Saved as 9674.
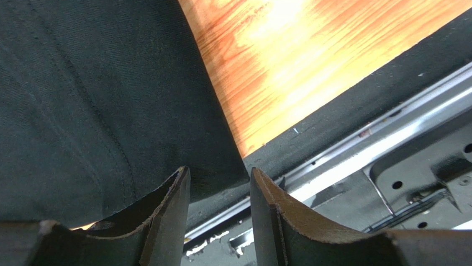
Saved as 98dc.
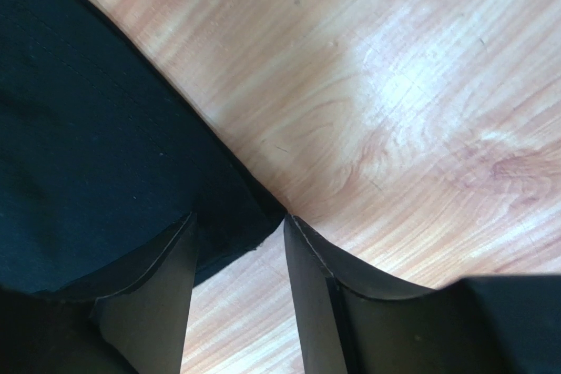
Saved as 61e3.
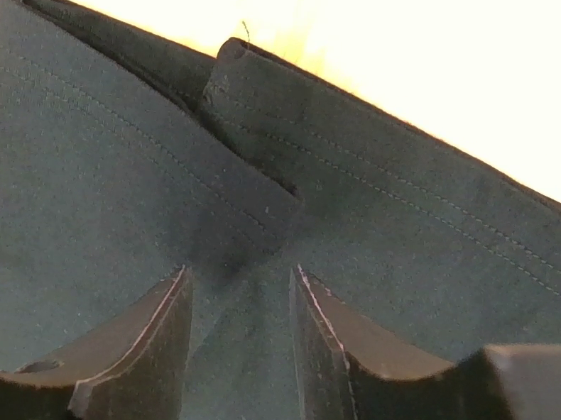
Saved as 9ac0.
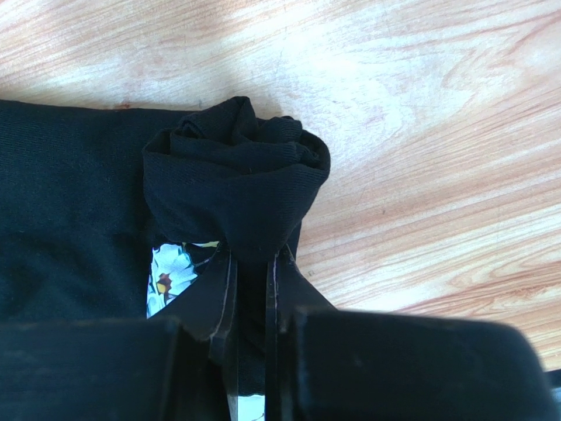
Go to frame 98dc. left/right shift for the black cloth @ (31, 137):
left 3.7 in
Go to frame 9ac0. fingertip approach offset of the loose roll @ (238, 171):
0.5 in
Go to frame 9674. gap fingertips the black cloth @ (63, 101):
3.5 in
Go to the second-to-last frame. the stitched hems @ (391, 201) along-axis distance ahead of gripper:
1.1 in
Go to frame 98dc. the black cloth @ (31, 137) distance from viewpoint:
5.8 in
